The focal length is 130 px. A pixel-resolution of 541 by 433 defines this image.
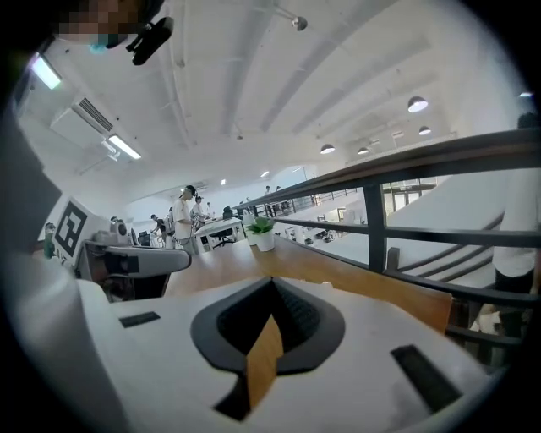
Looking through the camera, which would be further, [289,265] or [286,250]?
[286,250]

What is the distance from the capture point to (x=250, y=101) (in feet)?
9.059

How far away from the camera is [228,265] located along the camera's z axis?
1.855ft

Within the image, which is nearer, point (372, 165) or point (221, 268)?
point (372, 165)

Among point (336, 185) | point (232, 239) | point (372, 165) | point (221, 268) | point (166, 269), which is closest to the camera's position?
point (166, 269)

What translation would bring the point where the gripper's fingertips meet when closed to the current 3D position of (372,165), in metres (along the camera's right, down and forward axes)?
(0.314, -0.201, 0.206)

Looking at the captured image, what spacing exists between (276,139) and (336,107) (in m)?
2.395

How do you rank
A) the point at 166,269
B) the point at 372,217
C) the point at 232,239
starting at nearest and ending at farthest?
the point at 166,269, the point at 372,217, the point at 232,239

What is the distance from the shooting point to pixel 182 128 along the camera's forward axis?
2.572m

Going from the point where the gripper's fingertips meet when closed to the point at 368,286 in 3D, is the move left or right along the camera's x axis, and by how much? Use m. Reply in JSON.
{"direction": "right", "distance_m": 0.235}

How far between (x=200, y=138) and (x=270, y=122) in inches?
95.14

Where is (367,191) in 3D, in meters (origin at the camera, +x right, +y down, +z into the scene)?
(0.325, -0.077, 0.367)

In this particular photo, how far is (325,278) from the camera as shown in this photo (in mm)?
314

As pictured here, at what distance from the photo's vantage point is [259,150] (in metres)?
4.363

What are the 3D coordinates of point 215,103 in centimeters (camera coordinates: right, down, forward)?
(-138.5, -276.5, 244.1)

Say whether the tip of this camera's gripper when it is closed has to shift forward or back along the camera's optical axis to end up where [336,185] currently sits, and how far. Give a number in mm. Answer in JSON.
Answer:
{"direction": "forward", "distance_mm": 358}

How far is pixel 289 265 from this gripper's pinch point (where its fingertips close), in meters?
0.362

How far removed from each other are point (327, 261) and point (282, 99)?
425.8 cm

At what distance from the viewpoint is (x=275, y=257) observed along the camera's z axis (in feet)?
1.750

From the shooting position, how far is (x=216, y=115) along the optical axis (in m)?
2.870

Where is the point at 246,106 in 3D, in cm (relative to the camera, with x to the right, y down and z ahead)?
(-66.9, -298.5, 286.9)

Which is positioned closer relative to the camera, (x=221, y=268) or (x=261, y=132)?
(x=221, y=268)

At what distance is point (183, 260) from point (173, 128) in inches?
169.89

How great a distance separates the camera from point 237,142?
4.060m

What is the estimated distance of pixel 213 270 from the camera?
541 millimetres

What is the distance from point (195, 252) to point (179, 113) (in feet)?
10.101

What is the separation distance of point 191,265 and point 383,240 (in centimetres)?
92.9
